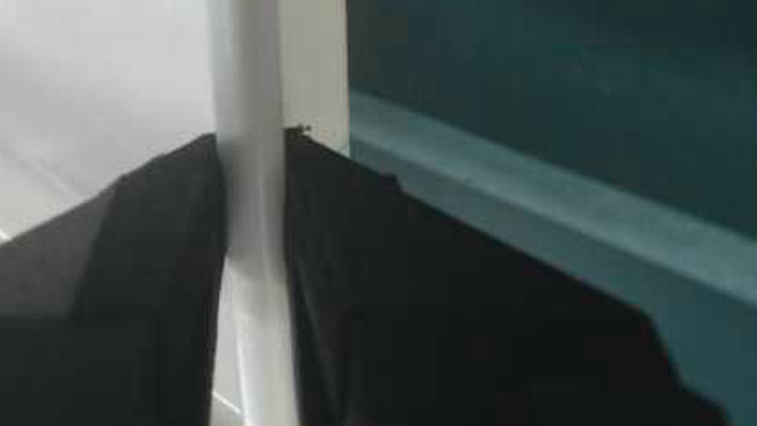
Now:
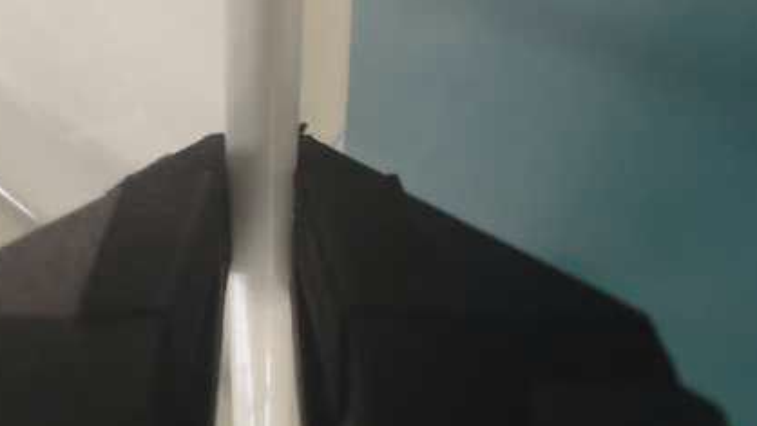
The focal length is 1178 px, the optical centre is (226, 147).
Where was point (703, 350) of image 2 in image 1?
out of view
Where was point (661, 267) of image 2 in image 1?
out of view
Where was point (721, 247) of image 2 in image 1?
out of view
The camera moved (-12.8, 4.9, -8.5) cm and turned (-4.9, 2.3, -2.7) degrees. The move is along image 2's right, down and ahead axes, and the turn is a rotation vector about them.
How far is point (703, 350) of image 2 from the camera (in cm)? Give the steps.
Same point in image 1: out of view, so can't triangulate
Depth ≈ 41.2 cm
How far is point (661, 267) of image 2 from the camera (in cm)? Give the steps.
Same point in image 1: out of view, so can't triangulate
Depth ≈ 41.2 cm
